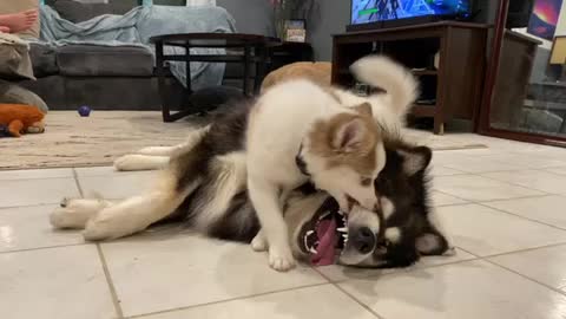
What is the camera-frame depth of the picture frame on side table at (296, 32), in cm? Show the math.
Edge pixels: (294, 19), (294, 42)
Real size across the view ≈ 28.6 cm
Size in pixels = 42 - 19 = 23 px
Focal length ≈ 500 px
Distance from the camera = focal length * real size / size in pixels = 500 * 28.6 / 23 = 621.7 cm
